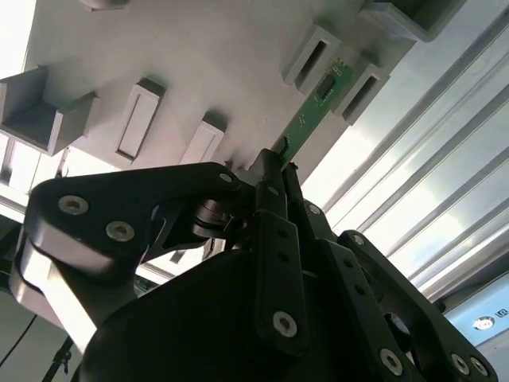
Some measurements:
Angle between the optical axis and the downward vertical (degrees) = 32
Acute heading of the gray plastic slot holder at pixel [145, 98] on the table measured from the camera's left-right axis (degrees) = 60
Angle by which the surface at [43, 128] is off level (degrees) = 79
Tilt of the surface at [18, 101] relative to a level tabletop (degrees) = 86
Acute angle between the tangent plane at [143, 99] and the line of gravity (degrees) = 81
